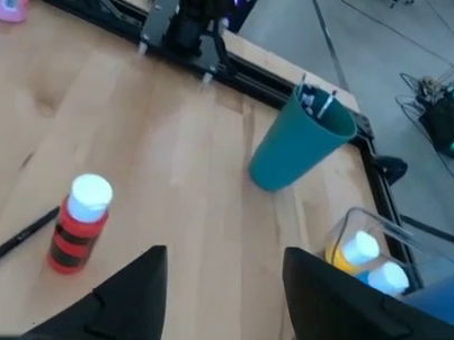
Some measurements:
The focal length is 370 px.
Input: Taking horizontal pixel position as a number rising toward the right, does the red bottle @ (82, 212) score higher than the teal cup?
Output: No
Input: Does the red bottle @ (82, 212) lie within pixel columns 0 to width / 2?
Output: Yes
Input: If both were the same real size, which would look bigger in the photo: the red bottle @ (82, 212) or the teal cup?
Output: The red bottle
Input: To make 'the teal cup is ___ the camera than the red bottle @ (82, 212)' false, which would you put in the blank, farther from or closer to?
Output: Closer to
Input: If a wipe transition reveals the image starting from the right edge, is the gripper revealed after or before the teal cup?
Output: After
